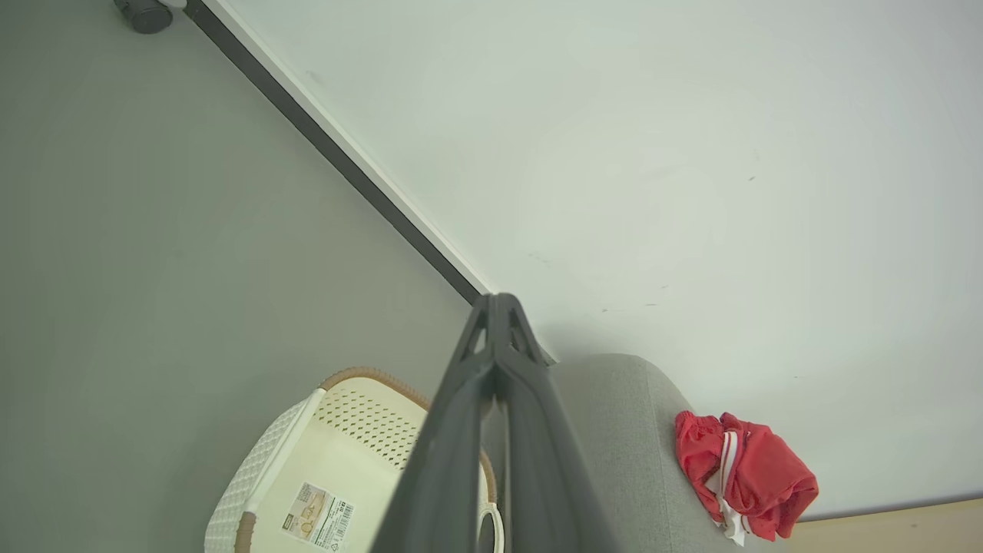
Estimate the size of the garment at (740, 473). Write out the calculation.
Real size ≈ 13.3 cm
Edge pixels: (729, 508), (757, 425)
Size in the image = √((757 - 729)² + (508 - 425)²) = 88 px
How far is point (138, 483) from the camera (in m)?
0.341
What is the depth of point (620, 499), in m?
0.538
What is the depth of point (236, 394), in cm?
44.1
